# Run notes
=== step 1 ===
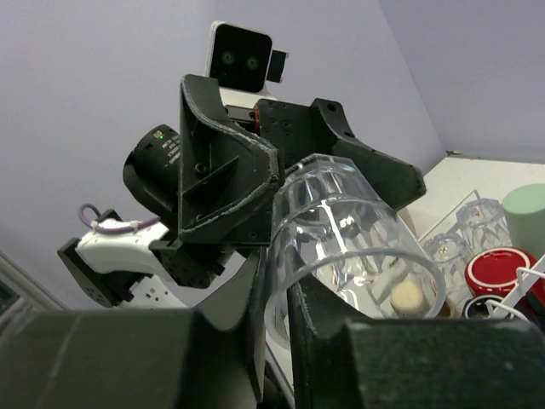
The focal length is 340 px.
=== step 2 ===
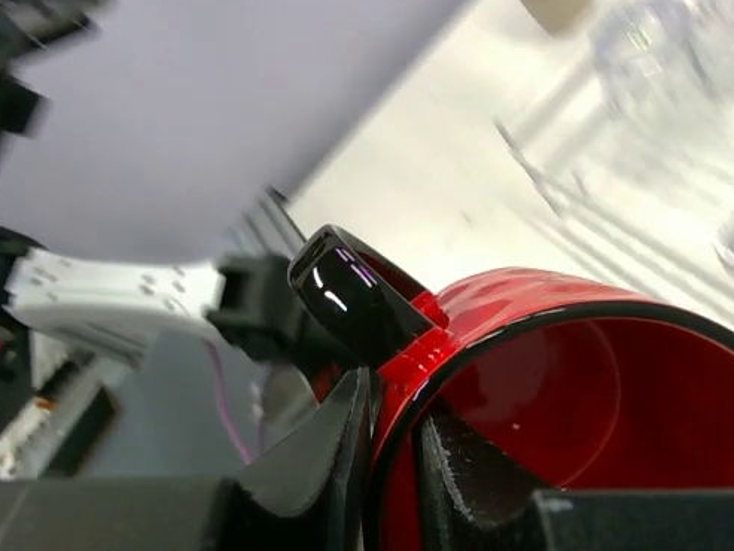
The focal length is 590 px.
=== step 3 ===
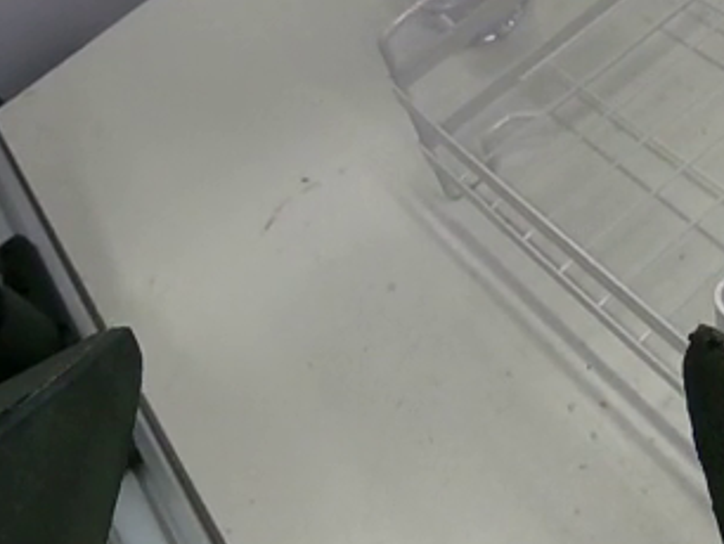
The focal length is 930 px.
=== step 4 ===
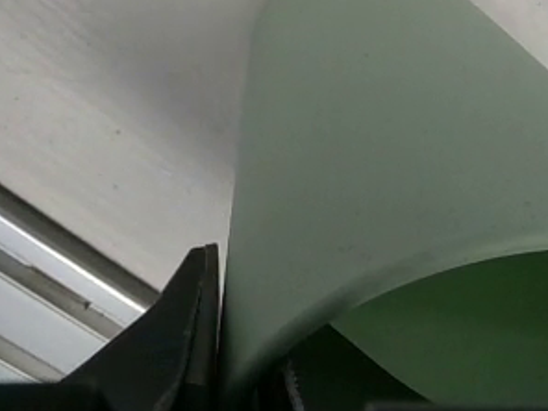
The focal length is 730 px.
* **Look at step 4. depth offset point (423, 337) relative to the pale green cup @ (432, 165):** 2.1 inches.
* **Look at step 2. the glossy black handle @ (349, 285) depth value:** 4.4 inches.
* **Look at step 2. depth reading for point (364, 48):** 30.0 inches.
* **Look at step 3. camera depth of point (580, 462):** 17.1 inches.
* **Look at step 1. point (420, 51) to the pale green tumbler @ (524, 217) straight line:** 22.8 inches.
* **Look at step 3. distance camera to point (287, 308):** 21.0 inches.
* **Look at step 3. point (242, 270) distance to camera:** 22.0 inches.
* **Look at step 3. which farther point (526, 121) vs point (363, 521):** Point (526, 121).
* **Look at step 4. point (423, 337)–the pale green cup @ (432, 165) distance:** 2.4 inches.
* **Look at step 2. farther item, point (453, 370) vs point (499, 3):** Point (499, 3).
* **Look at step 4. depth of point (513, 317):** 5.9 inches.
